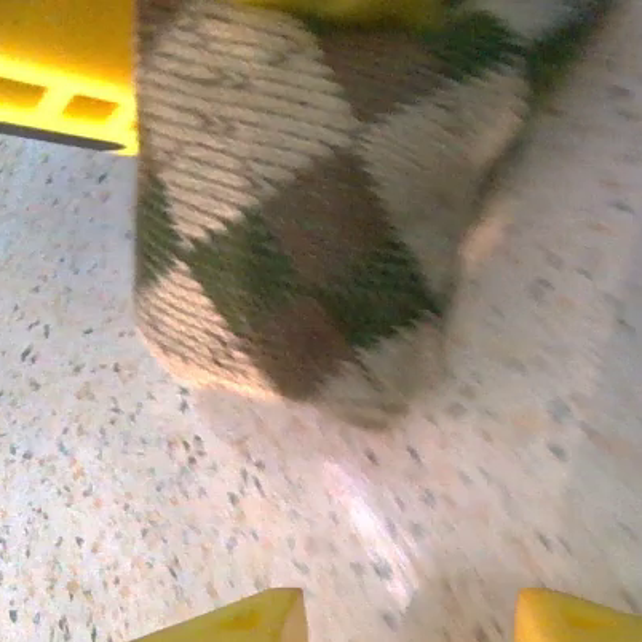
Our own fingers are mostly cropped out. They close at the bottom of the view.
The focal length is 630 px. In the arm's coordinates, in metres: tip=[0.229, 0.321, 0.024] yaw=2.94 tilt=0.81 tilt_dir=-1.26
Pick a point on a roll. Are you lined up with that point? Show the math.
Roll: pixel (305, 241)
Going straight down, the gripper lands at: (447, 611)
Offset right in the picture ≈ -0.002 m
Offset up in the picture ≈ 0.051 m
Picture right, in the arm's axes = (cos(yaw), sin(yaw)) = (cos(2.94), sin(2.94)) = (-0.980, 0.200)
Picture up, in the arm's axes = (-sin(yaw), cos(yaw)) = (-0.200, -0.980)
Move = offset right × picture right + offset up × picture up = -0.002 × (-0.980, 0.200) + 0.051 × (-0.200, -0.980) = (-0.008, -0.050) m
Goal = tip + move = (0.229, 0.321) + (-0.008, -0.050) = (0.221, 0.271) m
Length of the move = √((-0.008)² + (-0.050)²) = 0.051 m
Lined up (within 0.02 m)? 0.051 ≥ 0.02, so no
